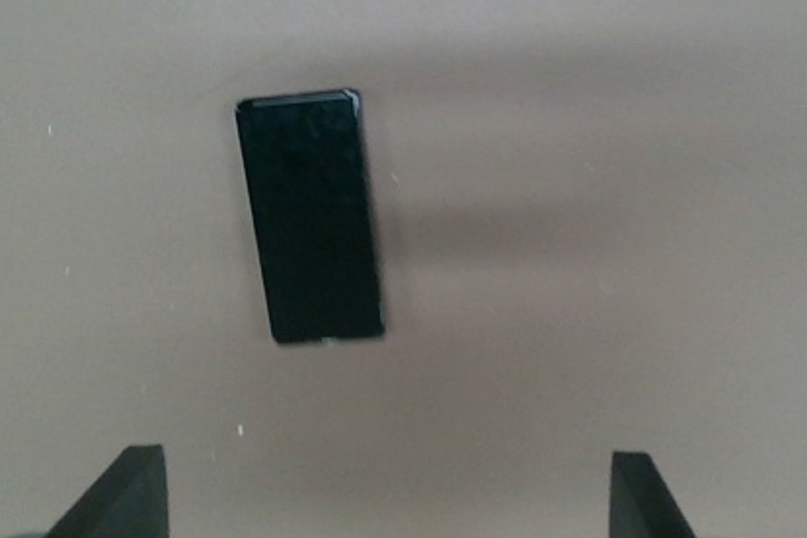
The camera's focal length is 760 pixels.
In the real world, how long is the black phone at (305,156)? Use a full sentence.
End to end, the black phone at (305,156) spans about 6.2 inches.
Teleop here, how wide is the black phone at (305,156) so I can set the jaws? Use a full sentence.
The true width of the black phone at (305,156) is 2.8 inches.
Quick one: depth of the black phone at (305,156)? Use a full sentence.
In this image, the depth of the black phone at (305,156) is roughly 17.5 inches.
